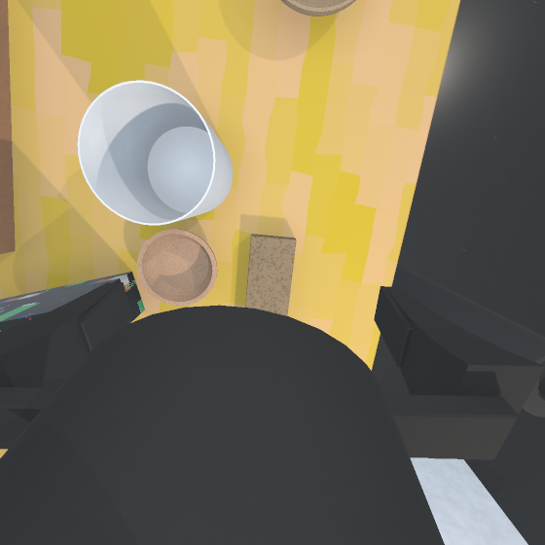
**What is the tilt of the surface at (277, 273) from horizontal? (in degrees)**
approximately 0°

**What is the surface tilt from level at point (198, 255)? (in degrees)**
approximately 0°

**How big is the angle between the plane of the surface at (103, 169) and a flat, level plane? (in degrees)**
approximately 90°

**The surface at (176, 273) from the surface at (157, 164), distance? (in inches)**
approximately 4.4 inches

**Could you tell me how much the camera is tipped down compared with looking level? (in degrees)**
approximately 76°

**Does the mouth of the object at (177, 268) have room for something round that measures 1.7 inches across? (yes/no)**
yes

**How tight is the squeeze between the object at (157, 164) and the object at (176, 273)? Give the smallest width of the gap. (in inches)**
approximately 0.5 inches

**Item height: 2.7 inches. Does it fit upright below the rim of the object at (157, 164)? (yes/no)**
yes

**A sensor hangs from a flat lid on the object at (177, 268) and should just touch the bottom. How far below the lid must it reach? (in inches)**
approximately 0.8 inches

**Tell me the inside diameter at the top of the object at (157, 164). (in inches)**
approximately 3.3 inches

